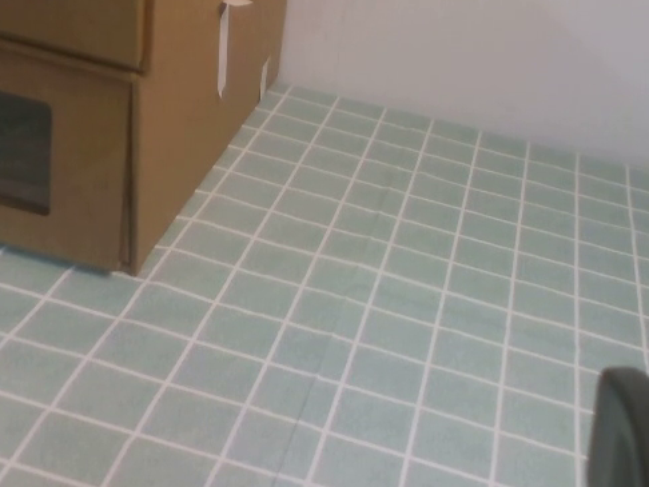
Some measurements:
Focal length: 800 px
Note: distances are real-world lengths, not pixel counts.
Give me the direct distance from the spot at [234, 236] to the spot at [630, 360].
288 millimetres
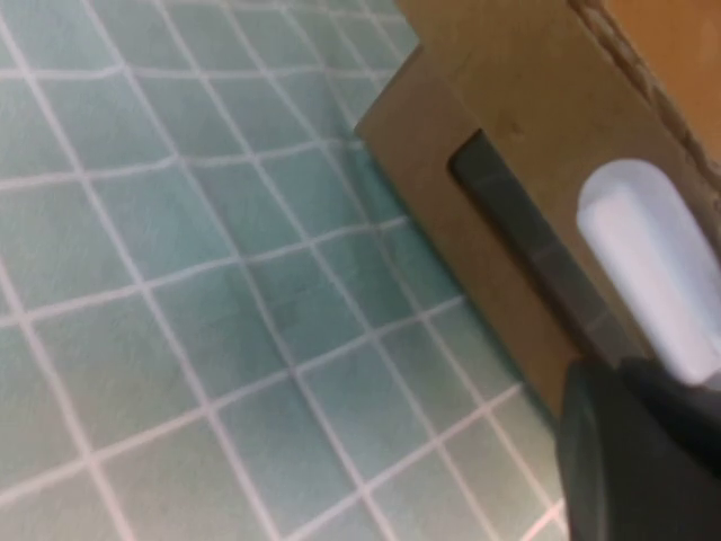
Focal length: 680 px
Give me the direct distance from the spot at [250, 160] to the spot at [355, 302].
78 millimetres
